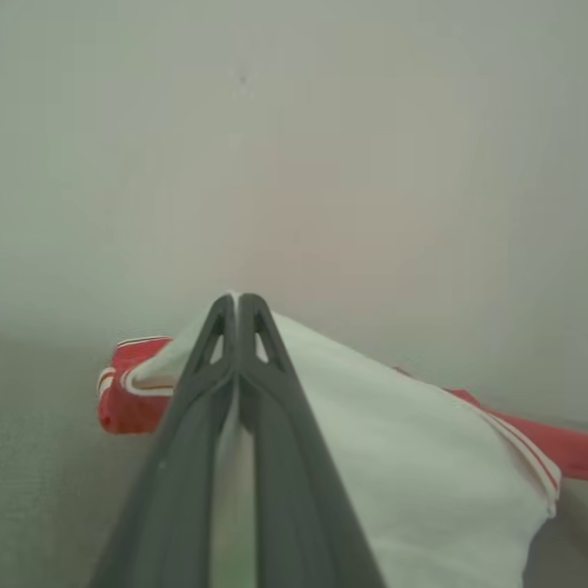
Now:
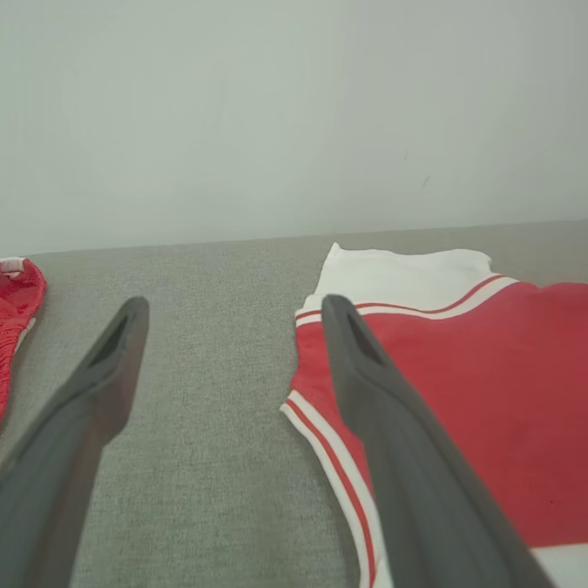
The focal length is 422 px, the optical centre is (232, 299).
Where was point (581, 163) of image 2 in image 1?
[442, 333]
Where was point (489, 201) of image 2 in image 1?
[358, 348]
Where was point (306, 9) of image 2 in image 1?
[230, 112]
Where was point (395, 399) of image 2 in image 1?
on the gripper
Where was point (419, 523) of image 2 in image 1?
on the gripper
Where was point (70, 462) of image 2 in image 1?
on the gripper
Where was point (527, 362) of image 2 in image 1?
out of view
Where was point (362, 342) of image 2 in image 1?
on the gripper
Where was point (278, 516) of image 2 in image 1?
out of view
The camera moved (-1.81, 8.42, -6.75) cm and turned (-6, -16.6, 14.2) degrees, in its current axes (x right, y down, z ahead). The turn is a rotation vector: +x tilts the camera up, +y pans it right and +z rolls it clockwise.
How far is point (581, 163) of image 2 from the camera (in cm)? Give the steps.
Same point in image 1: (442, 333)
Lens distortion: too large to triangulate
Depth: about 57.3 cm
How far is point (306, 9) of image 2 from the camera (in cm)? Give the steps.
Same point in image 1: (230, 112)
Lens distortion: too large to triangulate
Depth: about 46.9 cm
